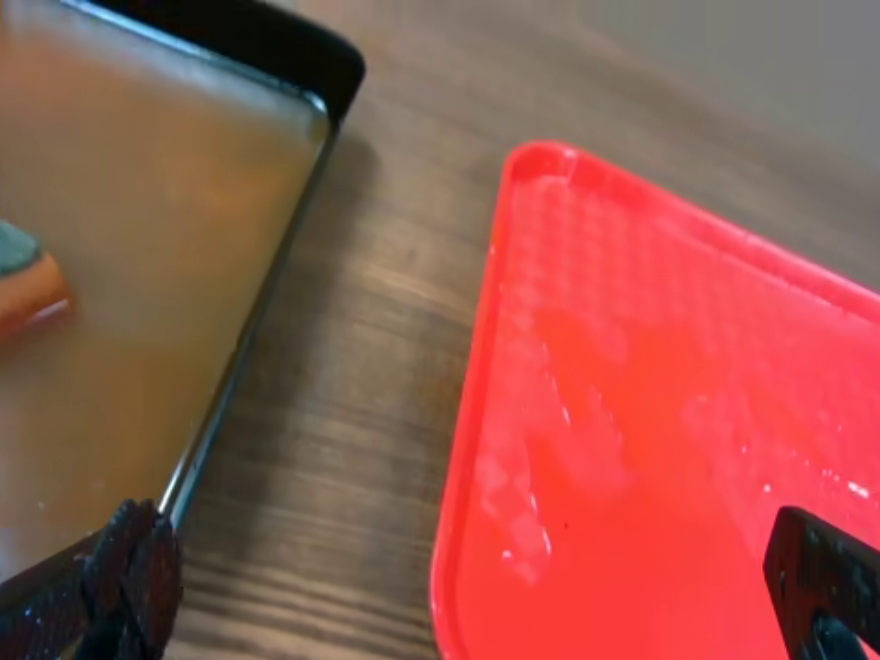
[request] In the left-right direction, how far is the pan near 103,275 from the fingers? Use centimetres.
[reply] 12 left
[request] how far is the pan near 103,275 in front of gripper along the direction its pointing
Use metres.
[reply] 0.12
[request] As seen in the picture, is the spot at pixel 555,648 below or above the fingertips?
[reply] below
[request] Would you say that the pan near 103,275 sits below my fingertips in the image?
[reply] no
